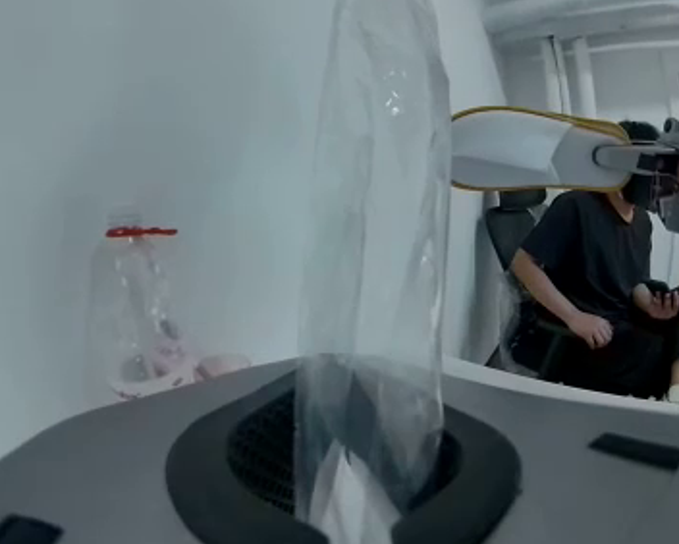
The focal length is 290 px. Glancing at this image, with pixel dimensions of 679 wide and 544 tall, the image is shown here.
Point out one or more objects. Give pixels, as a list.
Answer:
- clear plastic bag (377, 203)

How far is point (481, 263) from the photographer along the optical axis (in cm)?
131.7

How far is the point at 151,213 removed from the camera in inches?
11.14

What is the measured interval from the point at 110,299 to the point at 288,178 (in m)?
0.288

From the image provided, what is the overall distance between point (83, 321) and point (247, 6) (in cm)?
45.7

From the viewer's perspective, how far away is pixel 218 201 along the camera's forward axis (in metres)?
0.345

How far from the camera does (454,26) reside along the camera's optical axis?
879 mm

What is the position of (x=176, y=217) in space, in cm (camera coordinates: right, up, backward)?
(-19.0, 5.9, -30.7)

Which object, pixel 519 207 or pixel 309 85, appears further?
pixel 519 207

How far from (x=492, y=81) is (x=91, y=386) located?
1.975 metres

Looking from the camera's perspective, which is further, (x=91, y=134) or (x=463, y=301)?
(x=463, y=301)

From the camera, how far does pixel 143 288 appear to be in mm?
285

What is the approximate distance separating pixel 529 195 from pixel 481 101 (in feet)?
1.692

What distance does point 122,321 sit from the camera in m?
0.270

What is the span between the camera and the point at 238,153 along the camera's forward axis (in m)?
0.350

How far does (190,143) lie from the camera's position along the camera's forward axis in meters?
0.299

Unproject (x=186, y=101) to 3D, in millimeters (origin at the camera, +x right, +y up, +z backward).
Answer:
(-184, 197, -281)

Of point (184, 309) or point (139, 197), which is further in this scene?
point (184, 309)
